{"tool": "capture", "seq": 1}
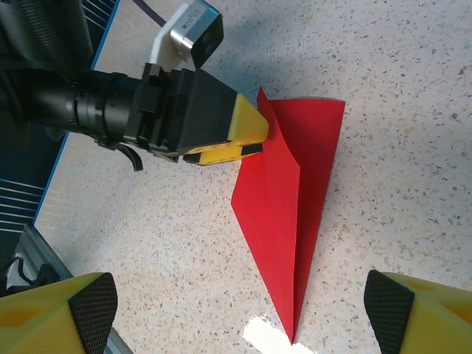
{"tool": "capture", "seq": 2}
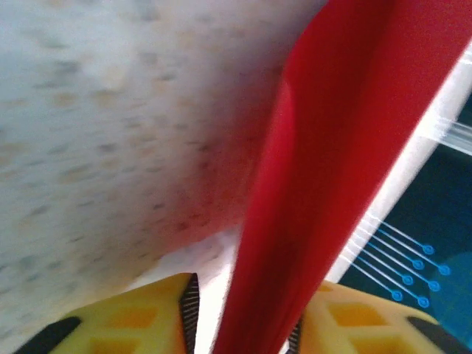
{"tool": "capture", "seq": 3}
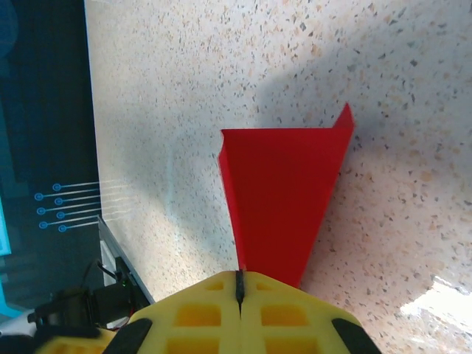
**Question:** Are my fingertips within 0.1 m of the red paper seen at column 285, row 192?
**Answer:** yes

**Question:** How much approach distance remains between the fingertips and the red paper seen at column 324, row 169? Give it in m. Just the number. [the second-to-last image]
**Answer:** 0.007

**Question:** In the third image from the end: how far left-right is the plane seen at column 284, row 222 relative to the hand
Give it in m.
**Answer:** right by 0.035

